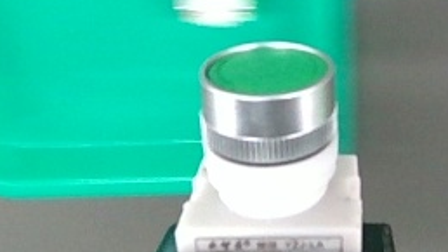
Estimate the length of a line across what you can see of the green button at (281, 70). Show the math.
True span ≈ 2.8 cm
Endpoints: (209, 70), (329, 70)
Span in pixels = 329 − 209 = 120 px
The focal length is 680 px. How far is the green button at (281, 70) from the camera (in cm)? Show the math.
Depth = focal length × true span / span in pixels = 680 × 2.8 / 120 = 15.9 cm
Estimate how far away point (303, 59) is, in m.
0.154
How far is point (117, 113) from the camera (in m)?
0.464
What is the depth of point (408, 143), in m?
0.478
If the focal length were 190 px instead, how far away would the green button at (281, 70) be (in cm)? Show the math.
Depth = focal length × true span / span in pixels = 190 × 2.8 / 120 = 4.4 cm
